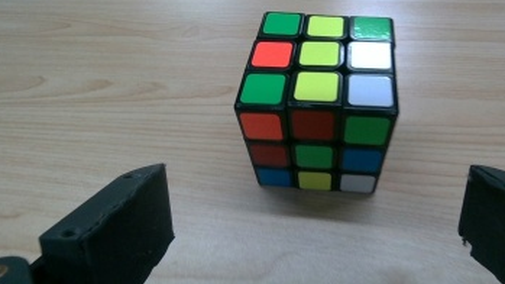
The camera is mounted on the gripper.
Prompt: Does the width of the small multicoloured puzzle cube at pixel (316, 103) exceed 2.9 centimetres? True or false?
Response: true

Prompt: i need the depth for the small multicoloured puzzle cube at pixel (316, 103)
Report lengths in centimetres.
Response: ~10.9 centimetres

